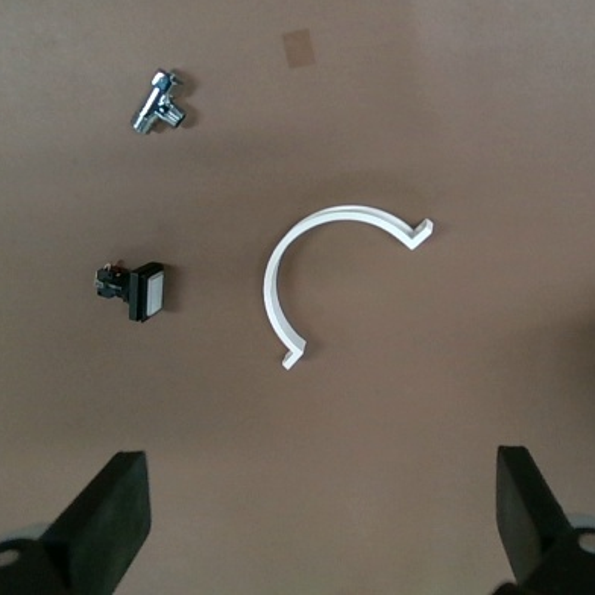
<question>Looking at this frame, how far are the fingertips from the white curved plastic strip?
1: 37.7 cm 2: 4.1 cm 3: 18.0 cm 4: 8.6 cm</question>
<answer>1</answer>
